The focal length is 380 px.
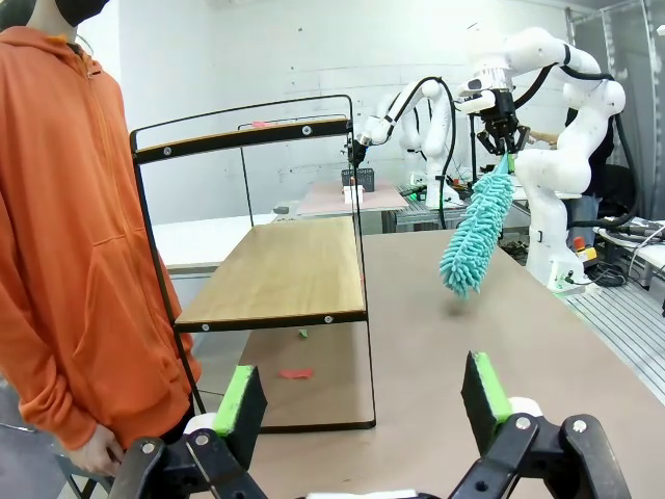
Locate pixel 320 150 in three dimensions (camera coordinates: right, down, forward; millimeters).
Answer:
(-119, -1031, 3606)

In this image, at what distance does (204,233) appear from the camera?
4.674 ft

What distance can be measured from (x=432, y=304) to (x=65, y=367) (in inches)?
24.55

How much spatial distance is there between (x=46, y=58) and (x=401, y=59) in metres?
3.593

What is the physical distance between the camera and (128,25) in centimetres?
164.1

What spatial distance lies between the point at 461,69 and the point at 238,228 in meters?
3.117

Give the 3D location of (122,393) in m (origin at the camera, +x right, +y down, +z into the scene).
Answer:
(-0.302, 0.198, 0.456)

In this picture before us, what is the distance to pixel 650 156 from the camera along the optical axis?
8.821 ft

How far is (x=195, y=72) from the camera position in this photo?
9.075 feet

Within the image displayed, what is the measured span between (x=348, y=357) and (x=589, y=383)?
1.194 feet

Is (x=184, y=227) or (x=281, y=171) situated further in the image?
(x=281, y=171)

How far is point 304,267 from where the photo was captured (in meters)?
0.488

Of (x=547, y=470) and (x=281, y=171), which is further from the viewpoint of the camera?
(x=281, y=171)

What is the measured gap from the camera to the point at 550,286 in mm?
945

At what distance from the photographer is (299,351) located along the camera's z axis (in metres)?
0.592

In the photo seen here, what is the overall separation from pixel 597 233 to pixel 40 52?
1563 mm

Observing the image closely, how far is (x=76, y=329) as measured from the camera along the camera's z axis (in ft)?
1.349

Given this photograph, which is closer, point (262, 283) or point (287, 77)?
point (262, 283)

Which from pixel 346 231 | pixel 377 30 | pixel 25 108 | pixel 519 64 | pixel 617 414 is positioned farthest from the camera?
pixel 377 30

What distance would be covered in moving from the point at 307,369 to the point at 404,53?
11.828 ft

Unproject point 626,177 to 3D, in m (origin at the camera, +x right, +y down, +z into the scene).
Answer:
(2.137, -0.568, 2.108)

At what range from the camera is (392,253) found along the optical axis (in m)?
0.987

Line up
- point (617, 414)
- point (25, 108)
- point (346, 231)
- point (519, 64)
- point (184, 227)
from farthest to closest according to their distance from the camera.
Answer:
point (184, 227)
point (519, 64)
point (346, 231)
point (617, 414)
point (25, 108)
